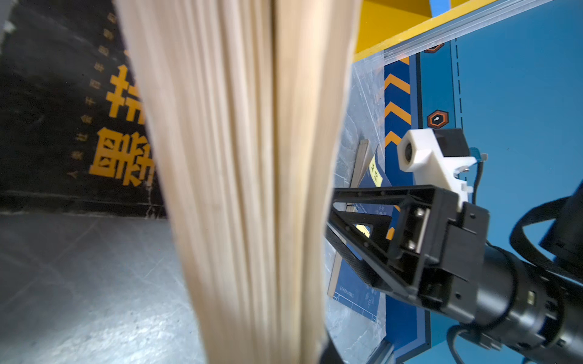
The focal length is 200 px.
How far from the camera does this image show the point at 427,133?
18.5 cm

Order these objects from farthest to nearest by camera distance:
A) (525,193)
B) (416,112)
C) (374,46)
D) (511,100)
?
(416,112) > (511,100) > (525,193) > (374,46)

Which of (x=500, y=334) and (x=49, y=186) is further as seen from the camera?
(x=500, y=334)

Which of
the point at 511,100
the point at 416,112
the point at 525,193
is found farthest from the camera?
the point at 416,112

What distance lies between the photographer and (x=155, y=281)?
12.8 cm

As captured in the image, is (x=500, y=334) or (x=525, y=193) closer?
(x=500, y=334)

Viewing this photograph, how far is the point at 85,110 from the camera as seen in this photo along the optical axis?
0.094m

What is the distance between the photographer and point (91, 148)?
9.7 cm

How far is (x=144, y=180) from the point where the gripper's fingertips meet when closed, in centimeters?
9.3

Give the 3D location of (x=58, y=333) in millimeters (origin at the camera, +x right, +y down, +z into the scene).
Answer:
(-107, 69, 97)

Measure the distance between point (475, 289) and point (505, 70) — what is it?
56.5 centimetres

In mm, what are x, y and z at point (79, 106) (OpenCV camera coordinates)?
(-93, -31, 93)

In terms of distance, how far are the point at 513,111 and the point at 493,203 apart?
0.602 feet

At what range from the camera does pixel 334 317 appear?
0.950ft

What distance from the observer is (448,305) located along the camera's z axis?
11.2 centimetres

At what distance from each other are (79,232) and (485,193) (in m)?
0.620

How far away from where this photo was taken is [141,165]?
4.42 inches

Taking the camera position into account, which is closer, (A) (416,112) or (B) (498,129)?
(B) (498,129)

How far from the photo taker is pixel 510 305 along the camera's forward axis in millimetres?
126

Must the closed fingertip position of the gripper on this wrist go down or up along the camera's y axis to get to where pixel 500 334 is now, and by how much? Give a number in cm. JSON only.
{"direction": "down", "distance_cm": 4.1}

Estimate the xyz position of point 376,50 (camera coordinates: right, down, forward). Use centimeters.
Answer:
(9.9, -12.8, 21.8)

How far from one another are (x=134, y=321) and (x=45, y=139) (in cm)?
10.0

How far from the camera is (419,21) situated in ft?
0.600

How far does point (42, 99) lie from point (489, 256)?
25.7cm

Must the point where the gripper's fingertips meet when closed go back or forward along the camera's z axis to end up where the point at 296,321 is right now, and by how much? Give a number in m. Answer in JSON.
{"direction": "back", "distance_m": 0.037}

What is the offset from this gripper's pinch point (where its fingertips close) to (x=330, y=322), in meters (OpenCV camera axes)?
(0.065, 0.135, 0.187)
